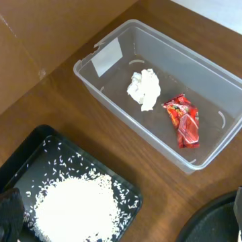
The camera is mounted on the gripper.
Input: What's the camera's distance to the crumpled red wrapper at (x=182, y=120) (cm)? Digits only.
Output: 44.0
Input: i need the depth for the shallow black rectangular bin at (x=9, y=178)
In cm, please. Digits only.
Output: 44.8
Input: Could you tell me whether the crumpled white tissue at (x=144, y=87) would fit into a gap 10 cm wide?
Output: yes
